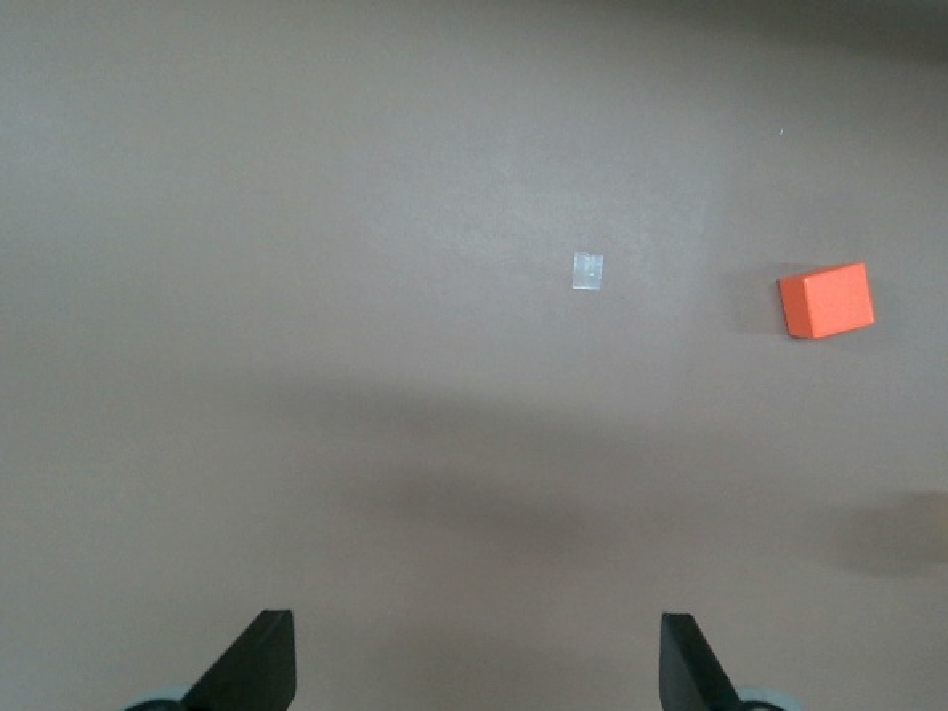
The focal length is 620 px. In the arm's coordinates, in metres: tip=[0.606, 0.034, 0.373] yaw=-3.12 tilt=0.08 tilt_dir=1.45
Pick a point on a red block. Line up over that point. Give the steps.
Red block: pixel (828, 300)
Where the gripper would land: (511, 392)
Gap right in the image ≈ 0.251 m
Gap up in the image ≈ 0.076 m
Image right, in the arm's axes = (cos(yaw), sin(yaw)) = (cos(-3.12), sin(-3.12)) = (-1.000, -0.022)
Image up, in the arm's axes = (-sin(yaw), cos(yaw)) = (0.022, -1.000)
Move = gap right × image right + gap up × image up = 0.251 × (-1.000, -0.022) + 0.076 × (0.022, -1.000) = (-0.249, -0.082) m
Target = tip + move = (0.606, 0.034) + (-0.249, -0.082) = (0.357, -0.048) m
Distance to move = √((-0.249)² + (-0.082)²) = 0.262 m
Already lined up (within 0.02 m)? 0.262 ≥ 0.02, so no
